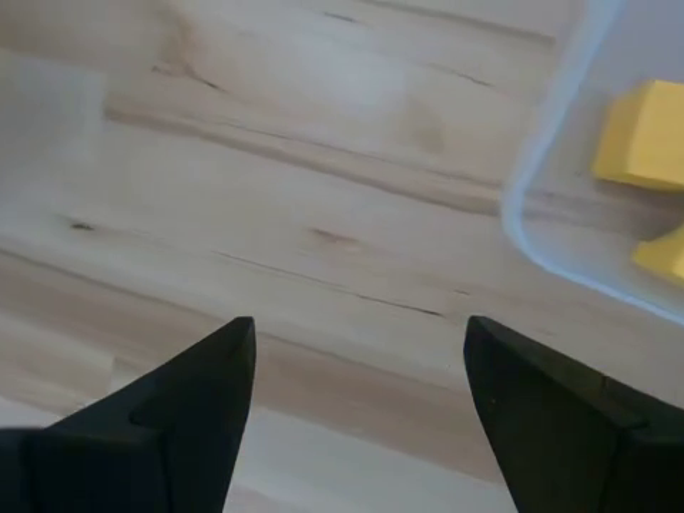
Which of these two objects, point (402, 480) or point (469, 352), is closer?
point (469, 352)

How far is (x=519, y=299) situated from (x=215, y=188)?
5.47 inches

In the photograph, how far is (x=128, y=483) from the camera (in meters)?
0.050

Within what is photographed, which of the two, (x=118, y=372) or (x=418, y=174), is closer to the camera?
(x=418, y=174)

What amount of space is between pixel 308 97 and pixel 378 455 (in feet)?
0.528

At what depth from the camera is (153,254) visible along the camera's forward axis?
21.5 cm

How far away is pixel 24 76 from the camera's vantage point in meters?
0.214

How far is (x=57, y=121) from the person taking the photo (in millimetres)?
215

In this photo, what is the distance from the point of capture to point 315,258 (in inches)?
8.01

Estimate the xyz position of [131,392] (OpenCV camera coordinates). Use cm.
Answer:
(-3.1, 2.0, 6.7)

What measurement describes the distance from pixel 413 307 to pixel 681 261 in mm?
94

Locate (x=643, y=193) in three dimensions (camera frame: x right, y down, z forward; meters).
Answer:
(0.114, -0.024, 0.181)

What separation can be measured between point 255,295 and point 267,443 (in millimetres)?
72

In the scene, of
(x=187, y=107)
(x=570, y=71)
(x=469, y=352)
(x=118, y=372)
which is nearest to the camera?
(x=469, y=352)

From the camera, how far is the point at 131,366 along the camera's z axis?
0.735 ft

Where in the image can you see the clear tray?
[599, 271]

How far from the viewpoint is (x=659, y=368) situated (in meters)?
0.187

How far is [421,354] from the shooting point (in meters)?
0.201
